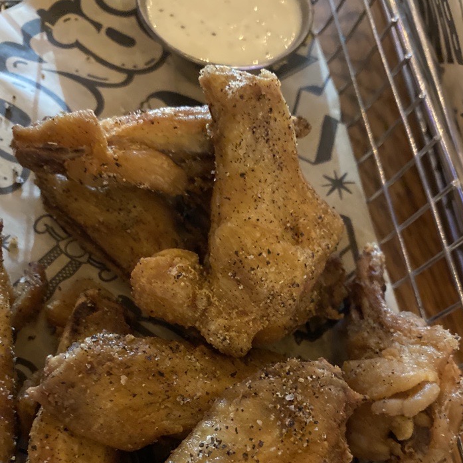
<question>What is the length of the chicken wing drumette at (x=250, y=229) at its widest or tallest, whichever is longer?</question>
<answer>roughly 8.9 centimeters</answer>
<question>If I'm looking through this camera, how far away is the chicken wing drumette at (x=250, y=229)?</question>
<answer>roughly 22.7 centimeters</answer>
